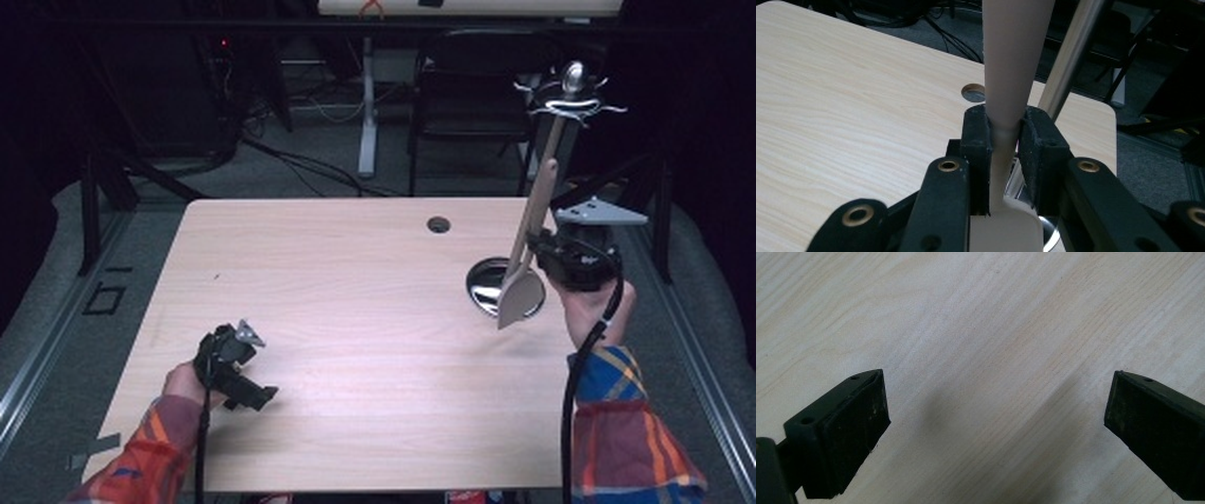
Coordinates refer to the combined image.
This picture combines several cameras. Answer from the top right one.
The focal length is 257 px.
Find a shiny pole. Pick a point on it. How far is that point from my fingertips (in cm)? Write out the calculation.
Where the fingertips would meet: pixel (1000, 130), depth ~ 11.2 cm
Shiny pole: pixel (1077, 40), depth ~ 15.4 cm
Forward = object depth - fingertip depth = 15.4 - 11.2 = 4.2 cm
Right of the fingertips ~ 5.0 cm
Down from the fingertips ~ -5.1 cm
Total distance = sqrt(forward**2 + right**2 + down**2) = sqrt(4.2**2 + 5.0**2 + (-5.1)**2) = 8.3 cm
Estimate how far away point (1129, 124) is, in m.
1.36
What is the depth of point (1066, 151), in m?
0.08
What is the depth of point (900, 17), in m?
1.79
